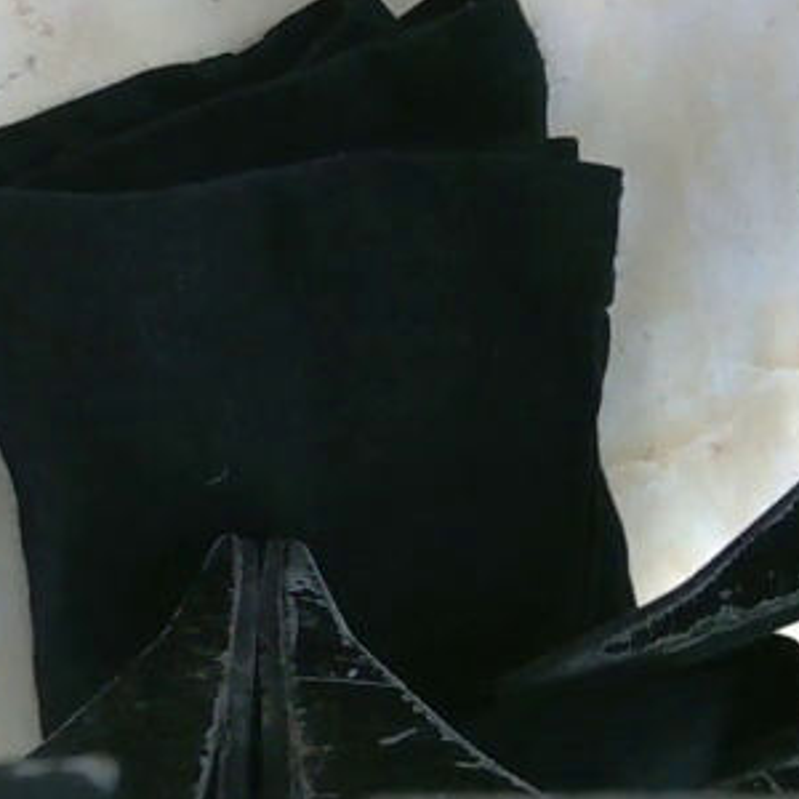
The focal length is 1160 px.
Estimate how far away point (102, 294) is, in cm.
13.8
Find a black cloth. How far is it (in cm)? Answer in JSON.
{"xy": [270, 254], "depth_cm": 14.5}
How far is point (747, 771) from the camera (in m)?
0.134
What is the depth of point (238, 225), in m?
0.143
